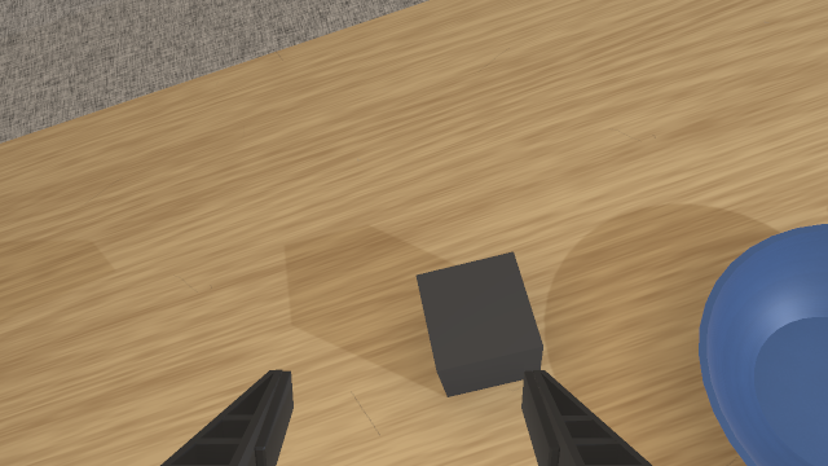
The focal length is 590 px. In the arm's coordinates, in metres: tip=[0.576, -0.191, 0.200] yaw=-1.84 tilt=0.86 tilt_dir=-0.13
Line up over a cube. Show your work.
Cube: at (480, 324)
Going straight down, the gripper lands at: (450, 456)
Gap right in the picture ≈ 0.019 m
Gap up in the picture ≈ 0.045 m
Picture right, in the arm's axes = (cos(yaw), sin(yaw)) = (cos(-1.84), sin(-1.84)) = (-0.266, -0.964)
Picture up, in the arm's axes = (-sin(yaw), cos(yaw)) = (0.964, -0.266)
Move = gap right × picture right + gap up × picture up = 0.019 × (-0.266, -0.964) + 0.045 × (0.964, -0.266) = (0.038, -0.030) m
Goal = tip + move = (0.576, -0.191) + (0.038, -0.030) = (0.614, -0.221) m
Distance to move = √(0.038² + (-0.030)²) = 0.048 m
Lined up before moving (within 0.02 m)? 0.048 ≥ 0.02, so no
